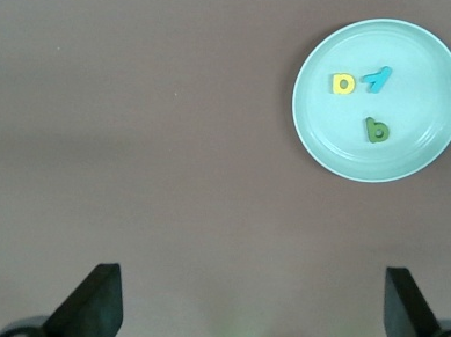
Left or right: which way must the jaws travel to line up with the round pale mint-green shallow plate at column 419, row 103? Hmm, right.
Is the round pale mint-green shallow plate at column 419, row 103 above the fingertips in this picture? Yes.
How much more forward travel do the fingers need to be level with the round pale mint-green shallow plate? That'd be 37.1 cm.
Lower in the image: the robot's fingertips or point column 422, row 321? In the image, point column 422, row 321 appears lower than the robot's fingertips.
